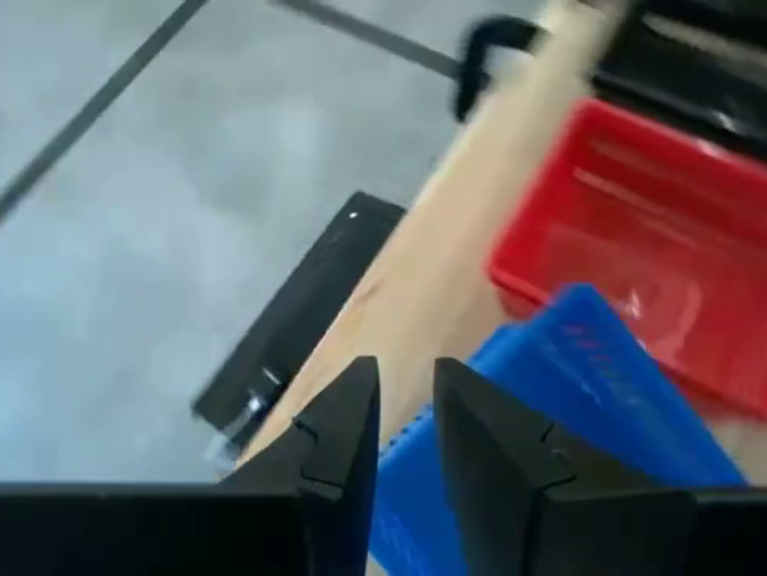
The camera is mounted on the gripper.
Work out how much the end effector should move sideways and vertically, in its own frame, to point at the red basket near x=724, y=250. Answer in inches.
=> It's 7.7 inches to the right and 0.9 inches down.
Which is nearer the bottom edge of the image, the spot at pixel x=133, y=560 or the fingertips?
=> The spot at pixel x=133, y=560 is closer to the bottom edge than the fingertips.
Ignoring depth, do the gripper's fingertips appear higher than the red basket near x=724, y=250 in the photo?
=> No.
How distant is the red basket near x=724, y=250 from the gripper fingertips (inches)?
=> Distance is 10.8 inches.
